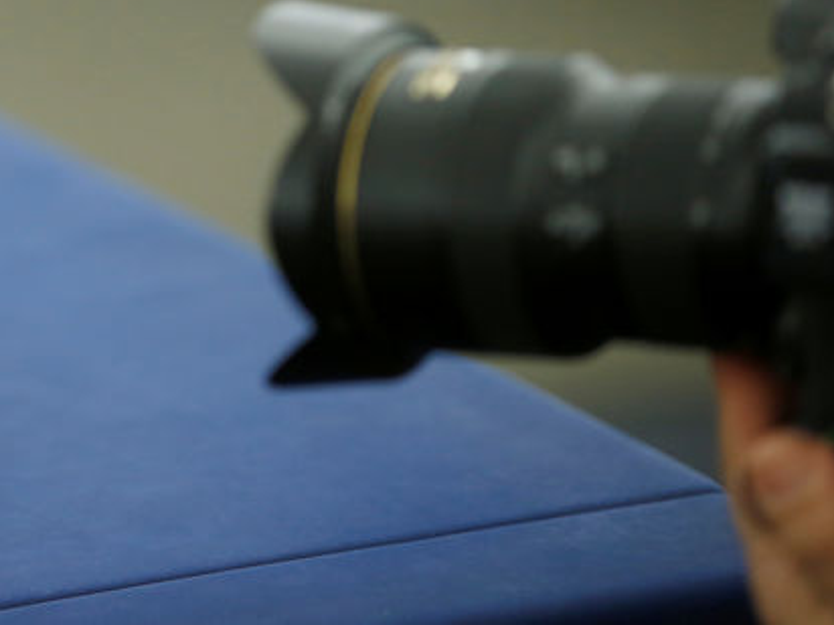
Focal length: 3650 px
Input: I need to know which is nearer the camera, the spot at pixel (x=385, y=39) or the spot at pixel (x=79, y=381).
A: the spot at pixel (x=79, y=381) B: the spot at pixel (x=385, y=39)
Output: B
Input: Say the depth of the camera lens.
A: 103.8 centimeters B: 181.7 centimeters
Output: A
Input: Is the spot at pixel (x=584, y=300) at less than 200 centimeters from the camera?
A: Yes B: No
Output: A
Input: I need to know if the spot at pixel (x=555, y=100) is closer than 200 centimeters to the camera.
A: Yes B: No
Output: A
